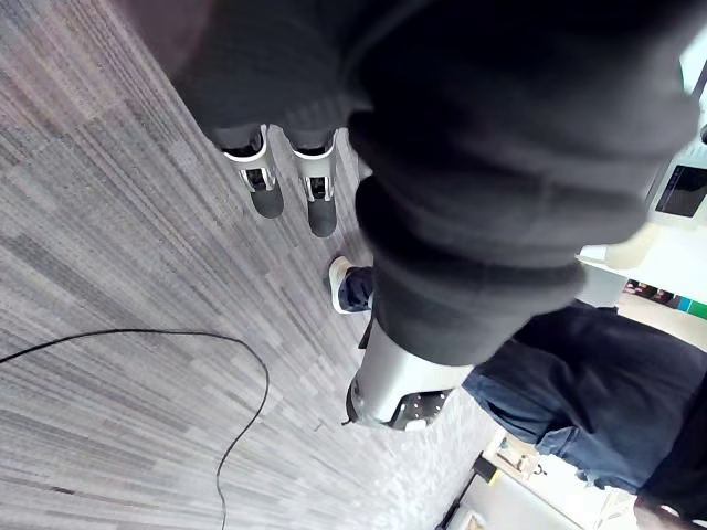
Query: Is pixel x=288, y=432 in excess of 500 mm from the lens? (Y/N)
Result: Y
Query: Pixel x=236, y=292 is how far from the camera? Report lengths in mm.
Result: Depth: 739 mm.
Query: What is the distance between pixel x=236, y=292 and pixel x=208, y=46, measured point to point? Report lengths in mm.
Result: Estimated: 706 mm.
